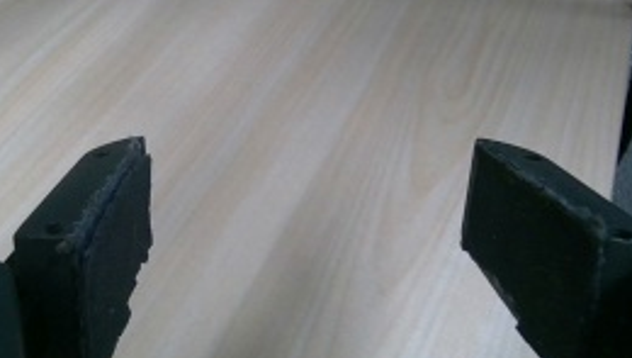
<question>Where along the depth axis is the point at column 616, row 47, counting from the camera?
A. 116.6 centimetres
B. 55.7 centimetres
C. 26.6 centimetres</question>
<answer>C</answer>
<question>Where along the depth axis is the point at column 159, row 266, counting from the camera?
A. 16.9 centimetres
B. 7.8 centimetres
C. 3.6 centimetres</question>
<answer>A</answer>
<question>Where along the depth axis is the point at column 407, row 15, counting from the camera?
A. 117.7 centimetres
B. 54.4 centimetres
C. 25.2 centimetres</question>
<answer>C</answer>
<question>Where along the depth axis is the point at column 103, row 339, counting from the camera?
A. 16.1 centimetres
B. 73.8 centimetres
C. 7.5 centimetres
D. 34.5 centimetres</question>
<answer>C</answer>
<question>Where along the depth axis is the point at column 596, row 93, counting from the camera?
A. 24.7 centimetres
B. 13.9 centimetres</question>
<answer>A</answer>
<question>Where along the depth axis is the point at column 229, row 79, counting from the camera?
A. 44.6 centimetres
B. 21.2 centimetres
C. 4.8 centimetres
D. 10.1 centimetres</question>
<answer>B</answer>
